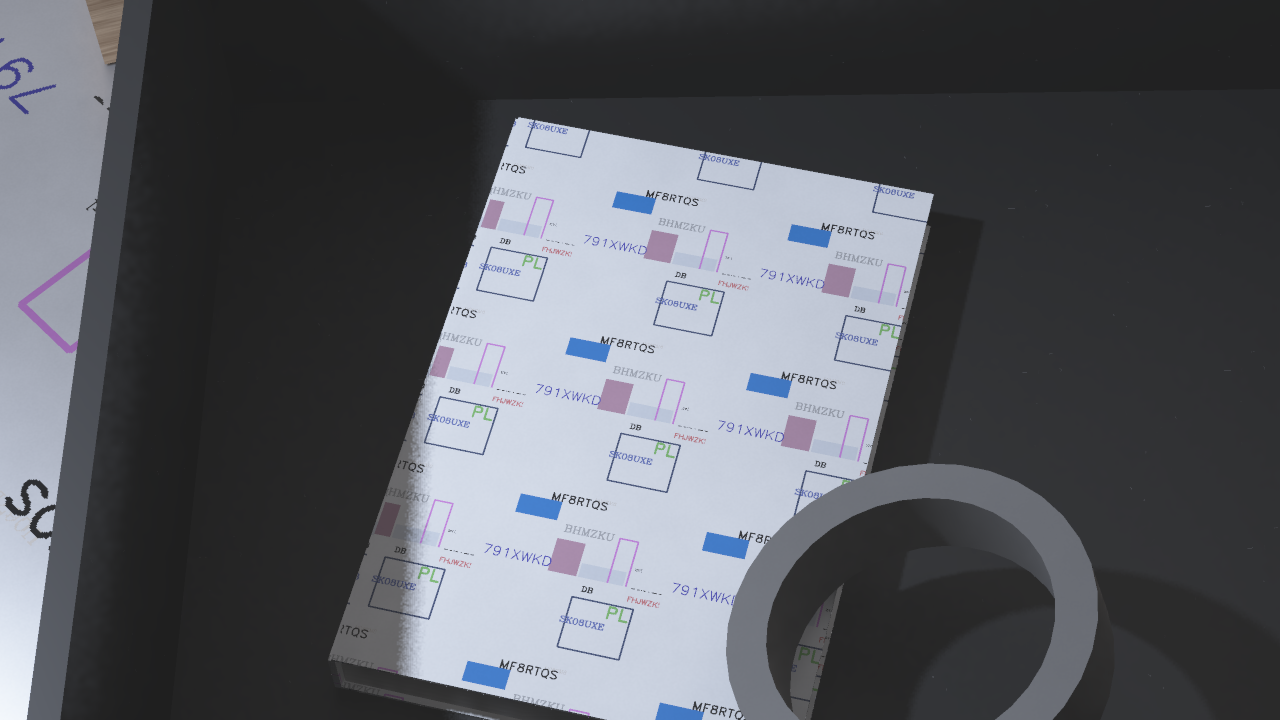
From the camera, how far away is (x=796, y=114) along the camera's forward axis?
34.93 inches

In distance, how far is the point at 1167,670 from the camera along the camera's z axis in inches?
30.71

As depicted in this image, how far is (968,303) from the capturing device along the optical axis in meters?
0.847

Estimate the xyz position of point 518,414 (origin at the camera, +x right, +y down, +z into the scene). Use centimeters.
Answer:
(-3.5, 1.6, 81.1)

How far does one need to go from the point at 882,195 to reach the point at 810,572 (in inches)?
5.55

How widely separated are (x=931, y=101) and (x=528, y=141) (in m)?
0.128

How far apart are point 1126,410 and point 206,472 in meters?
0.268

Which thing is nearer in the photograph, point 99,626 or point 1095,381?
point 99,626

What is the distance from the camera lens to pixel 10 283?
866mm

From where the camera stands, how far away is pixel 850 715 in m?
0.776

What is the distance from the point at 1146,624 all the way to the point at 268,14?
1.042 ft

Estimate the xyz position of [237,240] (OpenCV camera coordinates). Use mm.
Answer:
(-123, -37, 868)

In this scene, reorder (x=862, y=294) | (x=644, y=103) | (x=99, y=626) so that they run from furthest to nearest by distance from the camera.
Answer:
1. (x=644, y=103)
2. (x=862, y=294)
3. (x=99, y=626)

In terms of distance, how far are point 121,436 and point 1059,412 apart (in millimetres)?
274

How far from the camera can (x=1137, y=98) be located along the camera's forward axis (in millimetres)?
887

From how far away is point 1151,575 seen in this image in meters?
0.796

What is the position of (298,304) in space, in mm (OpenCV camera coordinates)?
(-103, -17, 854)

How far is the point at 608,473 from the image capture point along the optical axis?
79.9cm

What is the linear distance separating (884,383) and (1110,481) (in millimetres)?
71

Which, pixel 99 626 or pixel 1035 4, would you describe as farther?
pixel 1035 4

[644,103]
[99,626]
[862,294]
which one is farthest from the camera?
[644,103]

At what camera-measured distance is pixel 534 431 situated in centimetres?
80.7
